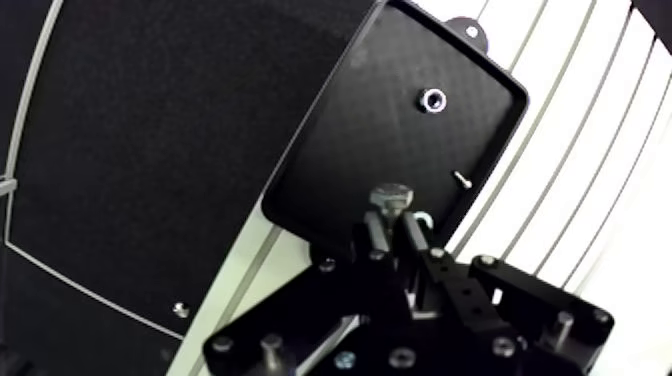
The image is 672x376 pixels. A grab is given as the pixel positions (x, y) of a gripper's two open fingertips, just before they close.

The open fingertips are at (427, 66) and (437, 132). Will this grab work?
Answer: Yes

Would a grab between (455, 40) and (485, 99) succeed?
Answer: No

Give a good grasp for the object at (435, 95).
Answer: [[426, 126], [430, 76]]

